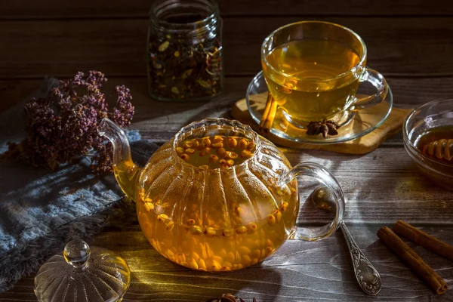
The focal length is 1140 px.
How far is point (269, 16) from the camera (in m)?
1.29
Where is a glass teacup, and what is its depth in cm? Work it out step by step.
Position in the image: (318, 71)
Edges: (261, 48), (383, 98)
Apparent span = √((383 − 261)² + (98 − 48)²) = 132 px
Actual span ≈ 12.8 cm
Depth = focal length × actual span / apparent span = 1140 × 12.8 / 132 = 110.5 cm
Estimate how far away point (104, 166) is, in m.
1.04
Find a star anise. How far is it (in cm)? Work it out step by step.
Position in the image: (322, 128)
Edges: (307, 128), (340, 126)
Apparent span = √((340 − 307)² + (128 − 126)²) = 33 px
Actual span ≈ 3.1 cm
Depth = focal length × actual span / apparent span = 1140 × 3.1 / 33 = 107.1 cm
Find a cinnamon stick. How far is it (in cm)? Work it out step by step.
Position in the image: (412, 260)
Edges: (380, 229), (445, 291)
Apparent span = √((445 − 380)² + (291 − 229)²) = 90 px
Actual span ≈ 7.6 cm
Depth = focal length × actual span / apparent span = 1140 × 7.6 / 90 = 96.3 cm
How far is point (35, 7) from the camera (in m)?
1.31
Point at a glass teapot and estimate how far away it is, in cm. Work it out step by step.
Position in the image: (218, 195)
Edges: (114, 171), (340, 218)
Apparent span = √((340 − 114)² + (218 − 171)²) = 231 px
Actual span ≈ 19.0 cm
Depth = focal length × actual span / apparent span = 1140 × 19.0 / 231 = 93.8 cm
